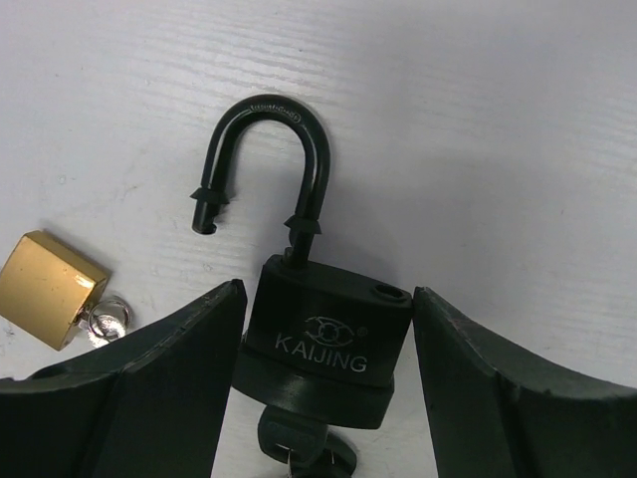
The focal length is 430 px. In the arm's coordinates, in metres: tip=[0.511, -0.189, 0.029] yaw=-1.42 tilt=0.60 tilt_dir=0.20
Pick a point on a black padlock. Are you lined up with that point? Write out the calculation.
Black padlock: pixel (329, 334)
Where the gripper would land if lowered straight down: (326, 293)
Error right in the picture ≈ 0.002 m
Error up in the picture ≈ -0.008 m
Picture right, in the arm's axes = (cos(yaw), sin(yaw)) = (cos(-1.42), sin(-1.42)) = (0.150, -0.989)
Picture up, in the arm's axes = (-sin(yaw), cos(yaw)) = (0.989, 0.150)
Move = error right × picture right + error up × picture up = 0.002 × (0.150, -0.989) + (-0.008) × (0.989, 0.150) = (-0.008, -0.003) m
New position = tip + move = (0.511, -0.189) + (-0.008, -0.003) = (0.503, -0.192) m
Length of the move = √((-0.008)² + (-0.003)²) = 0.009 m
Lined up (within 0.02 m)? 0.009 < 0.02, so yes
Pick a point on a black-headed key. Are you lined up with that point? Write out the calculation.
Black-headed key: pixel (305, 450)
Where the gripper would land if lowered straight down: (326, 293)
Error right in the picture ≈ -0.008 m
Error up in the picture ≈ -0.059 m
Picture right, in the arm's axes = (cos(yaw), sin(yaw)) = (cos(-1.42), sin(-1.42)) = (0.150, -0.989)
Picture up, in the arm's axes = (-sin(yaw), cos(yaw)) = (0.989, 0.150)
Move = error right × picture right + error up × picture up = -0.008 × (0.150, -0.989) + (-0.059) × (0.989, 0.150) = (-0.060, -0.001) m
New position = tip + move = (0.511, -0.189) + (-0.060, -0.001) = (0.451, -0.190) m
Length of the move = √((-0.060)² + (-0.001)²) = 0.060 m
Lined up (within 0.02 m)? 0.060 ≥ 0.02, so no
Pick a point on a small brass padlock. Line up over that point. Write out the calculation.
Small brass padlock: pixel (49, 289)
Where the gripper would land if lowered straight down: (326, 293)
Error right in the picture ≈ -0.104 m
Error up in the picture ≈ -0.002 m
Picture right, in the arm's axes = (cos(yaw), sin(yaw)) = (cos(-1.42), sin(-1.42)) = (0.150, -0.989)
Picture up, in the arm's axes = (-sin(yaw), cos(yaw)) = (0.989, 0.150)
Move = error right × picture right + error up × picture up = -0.104 × (0.150, -0.989) + (-0.002) × (0.989, 0.150) = (-0.018, 0.103) m
New position = tip + move = (0.511, -0.189) + (-0.018, 0.103) = (0.493, -0.086) m
Length of the move = √((-0.018)² + 0.103²) = 0.105 m
Lined up to begin with (within 0.02 m)? 0.105 ≥ 0.02, so no
